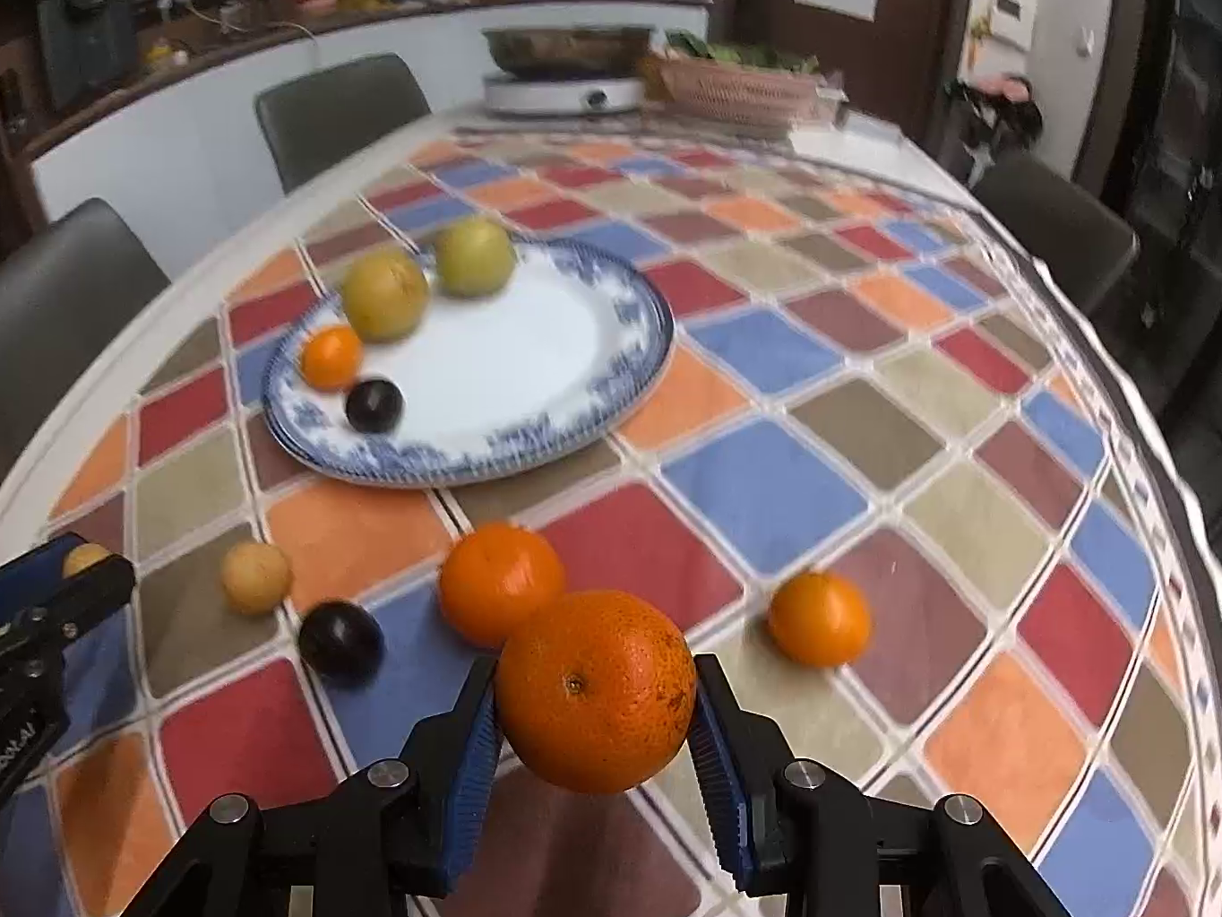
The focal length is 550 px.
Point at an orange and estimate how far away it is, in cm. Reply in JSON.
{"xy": [594, 687], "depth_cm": 9.1}
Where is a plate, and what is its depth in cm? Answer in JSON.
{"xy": [509, 380], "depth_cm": 25.5}
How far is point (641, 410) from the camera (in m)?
0.25
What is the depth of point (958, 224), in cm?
46.7
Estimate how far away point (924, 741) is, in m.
0.15
